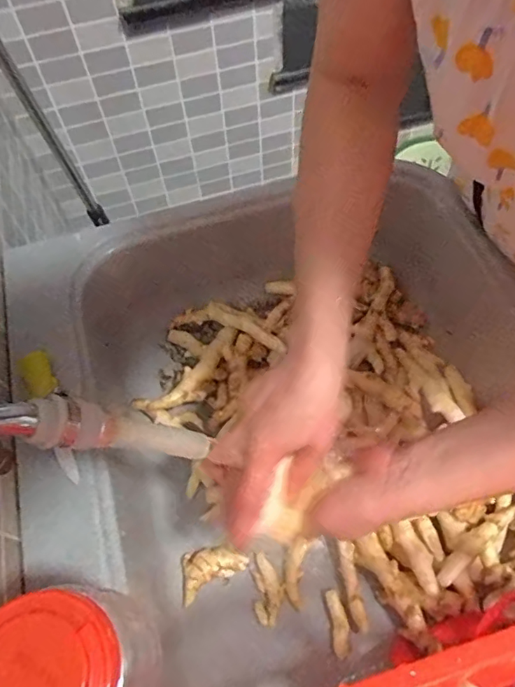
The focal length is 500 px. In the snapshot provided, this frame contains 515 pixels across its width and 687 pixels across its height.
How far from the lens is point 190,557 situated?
55.0 centimetres

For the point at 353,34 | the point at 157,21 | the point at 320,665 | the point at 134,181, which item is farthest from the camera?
the point at 134,181

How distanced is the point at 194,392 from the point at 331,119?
367mm

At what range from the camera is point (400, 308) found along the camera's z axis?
0.68 metres

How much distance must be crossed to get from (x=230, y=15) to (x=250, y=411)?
719 mm

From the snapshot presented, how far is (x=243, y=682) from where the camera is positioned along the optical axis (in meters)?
0.49

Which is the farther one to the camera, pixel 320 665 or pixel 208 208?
pixel 208 208

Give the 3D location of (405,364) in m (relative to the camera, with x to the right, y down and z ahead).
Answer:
(0.194, 0.027, 0.650)

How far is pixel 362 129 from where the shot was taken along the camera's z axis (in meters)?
0.38

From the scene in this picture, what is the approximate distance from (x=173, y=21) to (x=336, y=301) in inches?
26.11

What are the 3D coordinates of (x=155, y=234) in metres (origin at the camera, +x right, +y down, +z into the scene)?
(-0.123, -0.132, 0.601)

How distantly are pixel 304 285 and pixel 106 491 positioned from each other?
0.837 feet

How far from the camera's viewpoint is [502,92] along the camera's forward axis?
275mm

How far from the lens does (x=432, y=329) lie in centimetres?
66.0

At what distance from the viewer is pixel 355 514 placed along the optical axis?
38.5 cm

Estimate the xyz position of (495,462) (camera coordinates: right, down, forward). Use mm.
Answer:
(163, 81, 341)

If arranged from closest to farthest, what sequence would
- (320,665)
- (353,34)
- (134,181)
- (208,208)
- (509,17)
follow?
(509,17)
(353,34)
(320,665)
(208,208)
(134,181)

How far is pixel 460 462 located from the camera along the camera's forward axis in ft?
1.17

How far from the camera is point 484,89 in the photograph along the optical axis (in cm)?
28.4

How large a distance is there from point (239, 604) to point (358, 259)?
38.7cm

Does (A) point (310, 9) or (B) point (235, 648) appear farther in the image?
(A) point (310, 9)

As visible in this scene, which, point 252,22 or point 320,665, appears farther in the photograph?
point 252,22

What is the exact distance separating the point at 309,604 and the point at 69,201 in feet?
2.70
